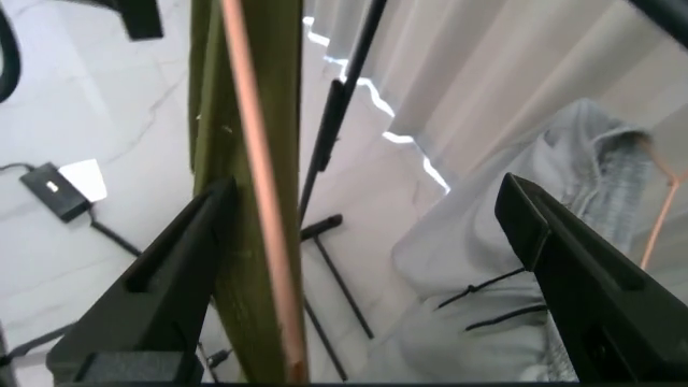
[request] In terms of depth, which comes first from the camera: the spot at pixel column 63, row 24 or the spot at pixel column 145, row 202?
[reply] the spot at pixel column 145, row 202
[request] From this vantage point, how far off is the spot at pixel column 23, row 215? Write numbers in words.
[reply] one hundred ten centimetres
[request] How far apart, point to point, are the spot at pixel column 397, row 167 and the spot at pixel column 145, row 202? Write numbers in words.
[reply] one hundred two centimetres
[request] depth of the spot at pixel column 397, row 167
Write numbers in words.
[reply] one hundred fifty-seven centimetres
[request] Order the spot at pixel column 318, row 223 and the spot at pixel column 311, row 123 by distance to the camera: which is closest?
[reply] the spot at pixel column 318, row 223
[request] How far is the spot at pixel column 26, row 148 to the spot at pixel column 318, row 223? Write numbers in words.
[reply] one hundred seven centimetres
